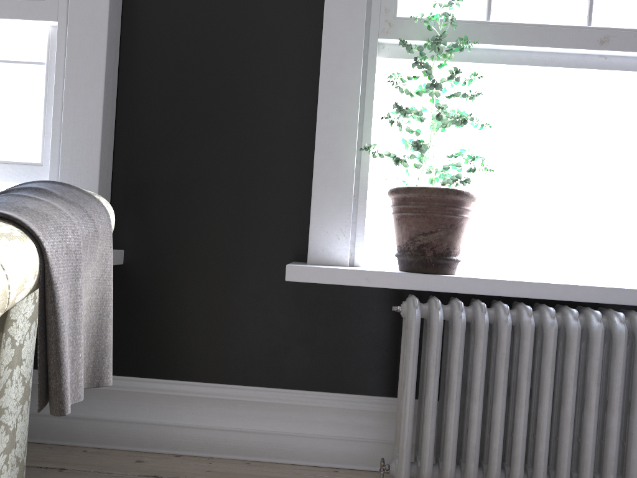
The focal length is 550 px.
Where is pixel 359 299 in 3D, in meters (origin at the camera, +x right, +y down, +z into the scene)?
(0.19, 0.23, 2.51)

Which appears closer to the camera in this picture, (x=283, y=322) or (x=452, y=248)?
(x=452, y=248)

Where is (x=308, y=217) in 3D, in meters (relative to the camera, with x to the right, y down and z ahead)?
(-0.04, -0.15, 2.51)

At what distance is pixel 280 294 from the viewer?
2521 mm

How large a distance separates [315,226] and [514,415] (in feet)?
3.60

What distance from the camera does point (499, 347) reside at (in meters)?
2.12

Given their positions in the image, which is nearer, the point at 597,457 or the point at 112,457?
the point at 597,457

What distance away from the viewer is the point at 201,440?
2504 millimetres

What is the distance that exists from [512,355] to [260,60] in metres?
1.68

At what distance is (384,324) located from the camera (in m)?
2.50

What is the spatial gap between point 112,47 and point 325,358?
1.69 meters

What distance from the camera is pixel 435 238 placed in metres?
2.18

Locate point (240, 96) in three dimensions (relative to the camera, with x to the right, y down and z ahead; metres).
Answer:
(-0.36, -0.70, 2.51)

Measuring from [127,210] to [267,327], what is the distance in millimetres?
839

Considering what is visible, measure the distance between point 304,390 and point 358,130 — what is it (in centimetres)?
119

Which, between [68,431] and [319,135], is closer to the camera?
[319,135]

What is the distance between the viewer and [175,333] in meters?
2.54

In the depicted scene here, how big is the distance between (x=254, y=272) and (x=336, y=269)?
48 centimetres

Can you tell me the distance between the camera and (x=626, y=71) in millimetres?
2394

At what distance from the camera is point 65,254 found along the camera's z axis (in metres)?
1.27

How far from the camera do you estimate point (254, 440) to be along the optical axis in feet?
8.19
